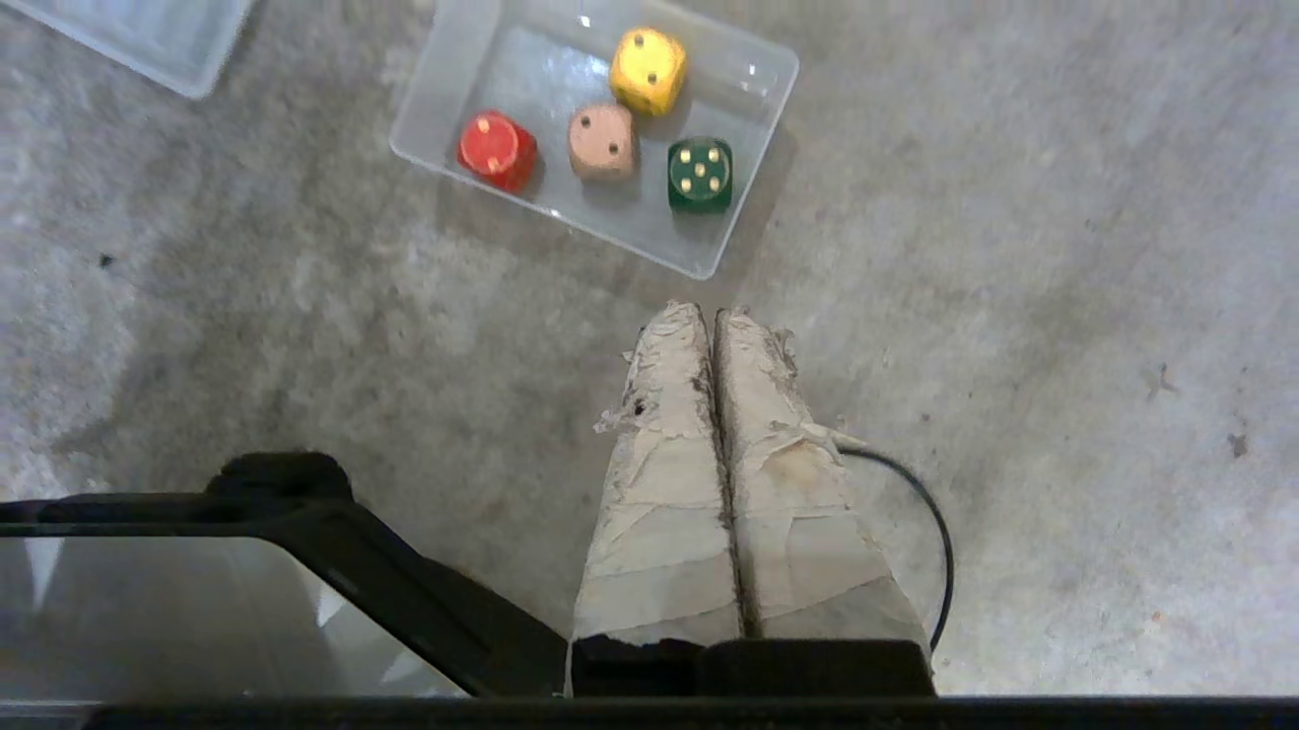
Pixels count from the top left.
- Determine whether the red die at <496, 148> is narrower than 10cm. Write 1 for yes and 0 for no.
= 1
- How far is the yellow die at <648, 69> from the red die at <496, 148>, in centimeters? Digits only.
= 13.2
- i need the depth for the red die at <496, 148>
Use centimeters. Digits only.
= 50.5
